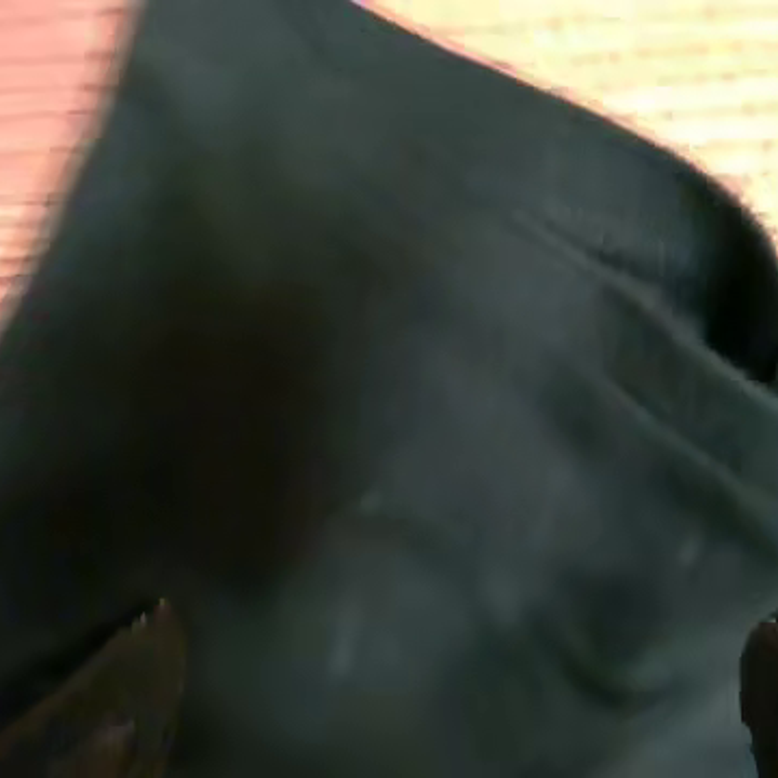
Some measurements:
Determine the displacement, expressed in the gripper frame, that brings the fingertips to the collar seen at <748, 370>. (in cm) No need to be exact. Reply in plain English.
The collar seen at <748, 370> is 6 cm right, 1 cm up and 6 cm forward.
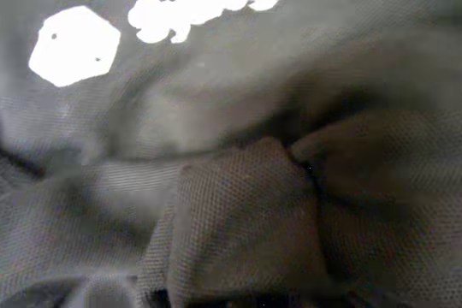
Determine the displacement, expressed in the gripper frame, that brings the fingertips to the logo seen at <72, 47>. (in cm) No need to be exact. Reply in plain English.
The logo seen at <72, 47> is 8 cm left, 6 cm up and 4 cm forward.
